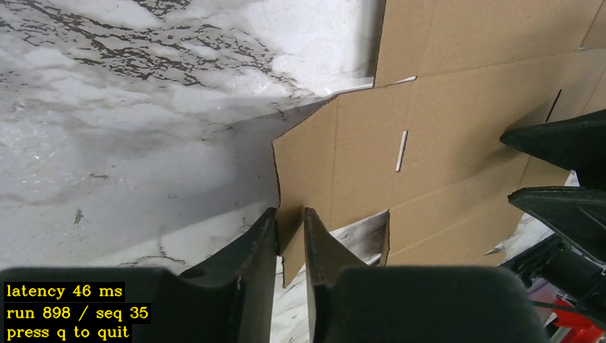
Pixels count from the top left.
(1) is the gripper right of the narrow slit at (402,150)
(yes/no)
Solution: no
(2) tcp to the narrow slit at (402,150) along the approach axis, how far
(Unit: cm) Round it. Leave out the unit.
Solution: 5
